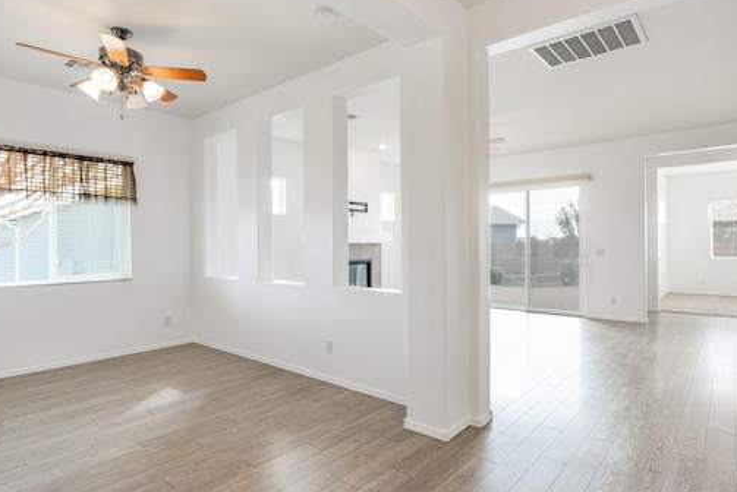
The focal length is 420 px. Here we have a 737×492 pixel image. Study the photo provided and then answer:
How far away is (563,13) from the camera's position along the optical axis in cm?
239

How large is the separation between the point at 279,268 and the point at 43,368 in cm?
288

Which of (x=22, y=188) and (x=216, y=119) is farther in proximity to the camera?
(x=216, y=119)

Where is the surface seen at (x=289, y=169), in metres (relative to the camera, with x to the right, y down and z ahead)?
(-1.20, -1.17, 6.44)

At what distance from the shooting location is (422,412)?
107 inches

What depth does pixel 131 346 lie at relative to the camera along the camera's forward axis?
4840 millimetres

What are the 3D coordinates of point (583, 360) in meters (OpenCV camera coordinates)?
(2.20, 1.17, 4.25)

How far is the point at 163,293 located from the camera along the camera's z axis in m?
5.13

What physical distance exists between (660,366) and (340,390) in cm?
308

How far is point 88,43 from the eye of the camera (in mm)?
3295

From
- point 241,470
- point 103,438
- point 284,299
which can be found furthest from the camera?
point 284,299

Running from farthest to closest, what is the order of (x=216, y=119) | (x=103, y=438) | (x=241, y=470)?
(x=216, y=119) > (x=103, y=438) > (x=241, y=470)

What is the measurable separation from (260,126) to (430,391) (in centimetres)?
320

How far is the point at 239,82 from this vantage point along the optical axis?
4.12 metres

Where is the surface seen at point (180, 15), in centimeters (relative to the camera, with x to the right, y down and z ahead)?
(-127, -156, 289)

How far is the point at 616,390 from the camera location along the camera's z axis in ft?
11.2

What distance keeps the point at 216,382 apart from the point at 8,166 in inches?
113

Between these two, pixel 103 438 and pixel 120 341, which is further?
pixel 120 341

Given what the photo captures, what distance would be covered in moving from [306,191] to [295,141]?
2.87 metres

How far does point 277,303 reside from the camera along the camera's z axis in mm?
4229

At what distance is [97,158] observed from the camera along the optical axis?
464 centimetres

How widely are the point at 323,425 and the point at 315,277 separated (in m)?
1.34
